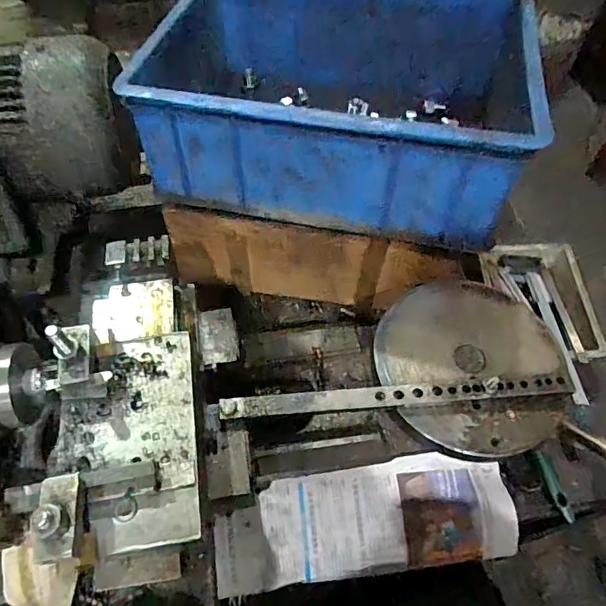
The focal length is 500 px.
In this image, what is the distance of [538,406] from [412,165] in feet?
0.842

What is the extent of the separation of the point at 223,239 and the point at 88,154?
191 millimetres

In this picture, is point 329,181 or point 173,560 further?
point 329,181

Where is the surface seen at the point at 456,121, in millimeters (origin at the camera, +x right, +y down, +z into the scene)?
(199, -237, 655)

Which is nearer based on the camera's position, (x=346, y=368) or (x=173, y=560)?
(x=173, y=560)

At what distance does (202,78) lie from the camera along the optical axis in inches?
27.05

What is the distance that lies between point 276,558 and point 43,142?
20.83 inches

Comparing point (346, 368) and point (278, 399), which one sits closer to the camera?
point (278, 399)

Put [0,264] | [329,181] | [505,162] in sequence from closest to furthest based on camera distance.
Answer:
1. [505,162]
2. [329,181]
3. [0,264]

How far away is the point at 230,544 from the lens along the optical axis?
0.530m

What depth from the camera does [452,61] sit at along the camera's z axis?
647mm

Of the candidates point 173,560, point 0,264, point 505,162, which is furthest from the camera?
point 0,264

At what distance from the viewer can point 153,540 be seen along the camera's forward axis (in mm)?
369

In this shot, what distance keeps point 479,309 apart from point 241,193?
0.284m

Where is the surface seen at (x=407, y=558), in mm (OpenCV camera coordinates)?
(108, 266, 529)

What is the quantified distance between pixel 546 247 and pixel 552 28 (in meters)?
1.843

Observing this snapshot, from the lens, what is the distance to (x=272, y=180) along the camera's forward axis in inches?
20.56

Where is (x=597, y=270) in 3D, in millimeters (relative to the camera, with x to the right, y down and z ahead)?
(1009, -113, 1760)

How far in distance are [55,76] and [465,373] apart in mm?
539

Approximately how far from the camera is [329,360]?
540mm

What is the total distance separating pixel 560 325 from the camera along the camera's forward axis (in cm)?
65.8

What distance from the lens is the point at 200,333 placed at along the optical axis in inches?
20.70

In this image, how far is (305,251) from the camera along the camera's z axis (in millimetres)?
620
